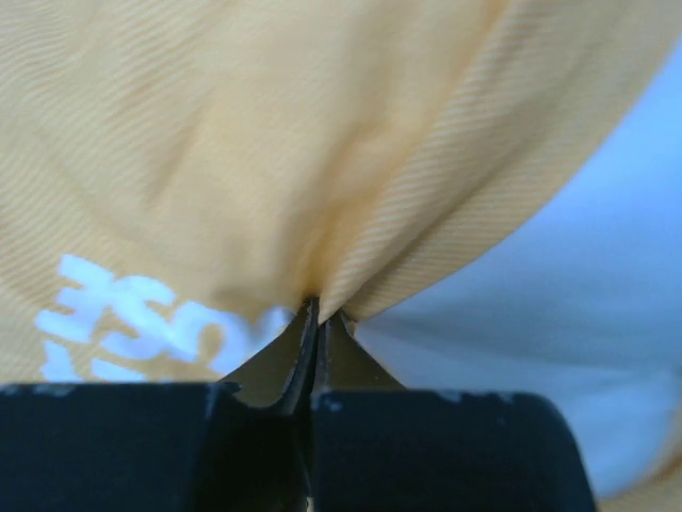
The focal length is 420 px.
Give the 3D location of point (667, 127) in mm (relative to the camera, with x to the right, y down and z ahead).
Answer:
(86, -34, 107)

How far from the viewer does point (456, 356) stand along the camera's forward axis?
0.134m

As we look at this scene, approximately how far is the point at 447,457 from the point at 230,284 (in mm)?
116

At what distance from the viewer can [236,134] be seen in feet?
0.415

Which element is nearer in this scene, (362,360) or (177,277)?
(362,360)

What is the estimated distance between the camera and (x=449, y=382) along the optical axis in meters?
0.135

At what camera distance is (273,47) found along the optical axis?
0.119 m

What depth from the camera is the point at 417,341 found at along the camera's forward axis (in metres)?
0.135

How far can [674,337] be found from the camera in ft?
0.402

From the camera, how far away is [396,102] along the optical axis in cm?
11.9

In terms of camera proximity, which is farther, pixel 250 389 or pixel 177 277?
pixel 177 277

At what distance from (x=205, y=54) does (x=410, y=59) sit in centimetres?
6.0

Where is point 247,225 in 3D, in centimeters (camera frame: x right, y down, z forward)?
(-2.7, -1.1, 13.0)

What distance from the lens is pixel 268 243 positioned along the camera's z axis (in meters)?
0.131

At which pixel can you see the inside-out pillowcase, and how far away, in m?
[268,140], 0.124 m

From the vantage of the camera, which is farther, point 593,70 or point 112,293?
point 112,293

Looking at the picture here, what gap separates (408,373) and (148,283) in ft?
0.305

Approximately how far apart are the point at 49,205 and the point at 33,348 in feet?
0.181
